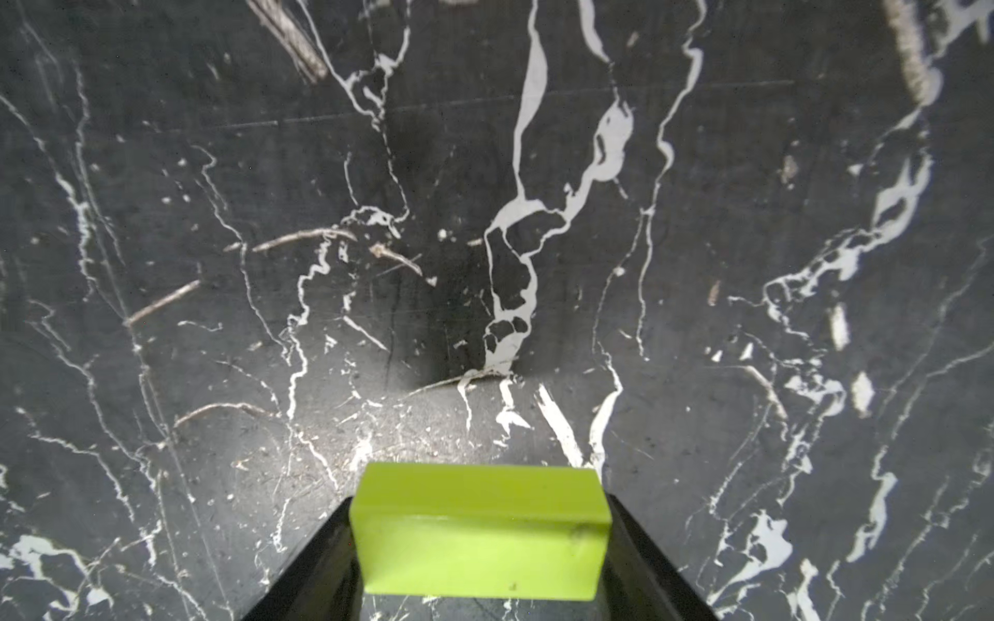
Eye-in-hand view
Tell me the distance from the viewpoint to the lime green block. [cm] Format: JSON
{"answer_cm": 8.1}
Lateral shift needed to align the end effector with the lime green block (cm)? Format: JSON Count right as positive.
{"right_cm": -0.5}
